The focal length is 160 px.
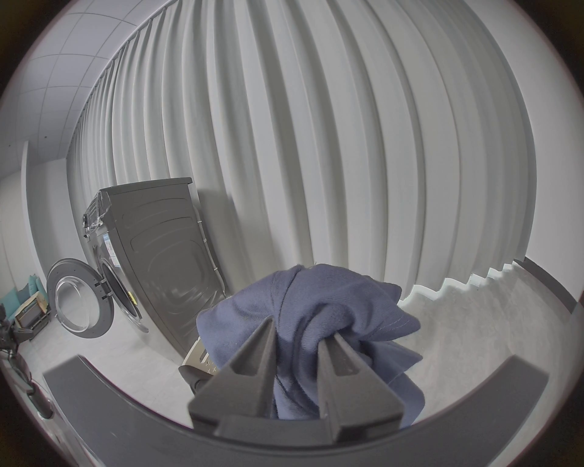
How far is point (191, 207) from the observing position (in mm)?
639

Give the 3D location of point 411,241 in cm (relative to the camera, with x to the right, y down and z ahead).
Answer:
(56.7, 4.0, 65.2)

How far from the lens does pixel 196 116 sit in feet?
2.129

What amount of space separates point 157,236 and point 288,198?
1.821 ft

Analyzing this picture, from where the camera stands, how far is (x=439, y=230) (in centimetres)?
63.1

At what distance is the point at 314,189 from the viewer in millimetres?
698

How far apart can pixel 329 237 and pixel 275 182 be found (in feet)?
1.178

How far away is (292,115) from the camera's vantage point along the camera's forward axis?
0.615 meters

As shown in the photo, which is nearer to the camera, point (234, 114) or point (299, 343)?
point (299, 343)

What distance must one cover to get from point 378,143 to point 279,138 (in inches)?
16.99

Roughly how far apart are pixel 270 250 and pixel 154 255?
570mm

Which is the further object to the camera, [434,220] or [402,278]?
[402,278]

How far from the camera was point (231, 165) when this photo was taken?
2.286ft

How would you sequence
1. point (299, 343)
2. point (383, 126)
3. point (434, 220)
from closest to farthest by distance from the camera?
point (299, 343), point (383, 126), point (434, 220)

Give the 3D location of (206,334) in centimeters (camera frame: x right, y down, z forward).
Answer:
(-6.8, 8.1, 10.3)

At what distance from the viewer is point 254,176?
75.9 cm

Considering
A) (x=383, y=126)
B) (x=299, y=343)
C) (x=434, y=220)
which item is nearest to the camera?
(x=299, y=343)

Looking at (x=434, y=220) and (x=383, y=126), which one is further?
(x=434, y=220)

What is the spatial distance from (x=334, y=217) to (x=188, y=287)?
706 mm

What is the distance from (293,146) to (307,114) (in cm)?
15.7

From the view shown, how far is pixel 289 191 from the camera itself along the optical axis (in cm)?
69.9

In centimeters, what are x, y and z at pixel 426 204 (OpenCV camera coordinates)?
(66.3, -14.2, 63.7)

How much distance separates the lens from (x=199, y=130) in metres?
0.679
